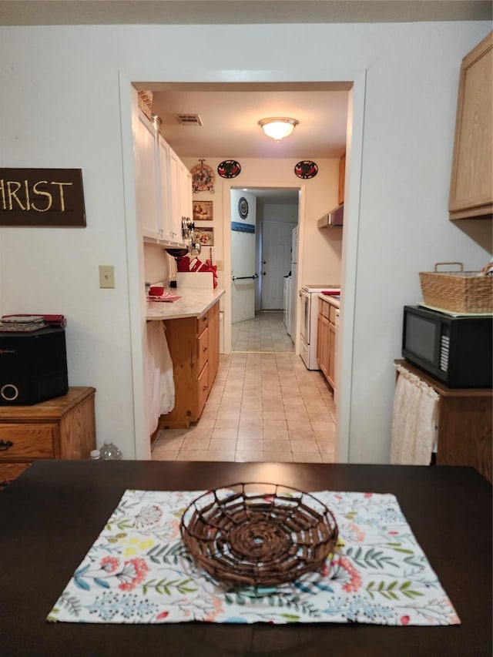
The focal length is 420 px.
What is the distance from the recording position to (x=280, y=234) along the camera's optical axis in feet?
29.5

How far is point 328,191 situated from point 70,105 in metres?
3.57

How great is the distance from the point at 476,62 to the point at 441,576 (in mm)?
1887

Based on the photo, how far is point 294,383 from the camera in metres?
4.19

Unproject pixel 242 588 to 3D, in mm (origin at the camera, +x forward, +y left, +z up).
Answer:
(658, 7, -411)

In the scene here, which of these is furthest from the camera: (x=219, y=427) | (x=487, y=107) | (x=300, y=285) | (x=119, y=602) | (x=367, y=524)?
(x=300, y=285)

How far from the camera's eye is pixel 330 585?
663 millimetres

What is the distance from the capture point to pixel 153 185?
9.04 ft

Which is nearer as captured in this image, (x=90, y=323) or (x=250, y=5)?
(x=250, y=5)

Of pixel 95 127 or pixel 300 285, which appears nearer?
pixel 95 127

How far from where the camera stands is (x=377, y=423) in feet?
6.72

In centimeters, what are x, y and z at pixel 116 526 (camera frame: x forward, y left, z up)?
(81, 25, -38)

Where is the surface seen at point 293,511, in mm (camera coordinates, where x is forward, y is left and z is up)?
(811, -92, -356)

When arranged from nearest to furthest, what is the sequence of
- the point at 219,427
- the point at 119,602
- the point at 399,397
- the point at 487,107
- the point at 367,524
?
the point at 119,602 < the point at 367,524 < the point at 487,107 < the point at 399,397 < the point at 219,427

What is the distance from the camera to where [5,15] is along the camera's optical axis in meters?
1.76

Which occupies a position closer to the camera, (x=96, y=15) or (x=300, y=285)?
(x=96, y=15)

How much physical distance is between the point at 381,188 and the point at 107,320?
1428 millimetres

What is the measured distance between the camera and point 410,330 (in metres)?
1.91

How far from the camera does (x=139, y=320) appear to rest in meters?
2.02

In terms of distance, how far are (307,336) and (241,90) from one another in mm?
3212

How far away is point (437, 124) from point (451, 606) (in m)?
1.88

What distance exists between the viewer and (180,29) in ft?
5.90

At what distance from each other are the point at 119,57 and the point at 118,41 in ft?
0.21
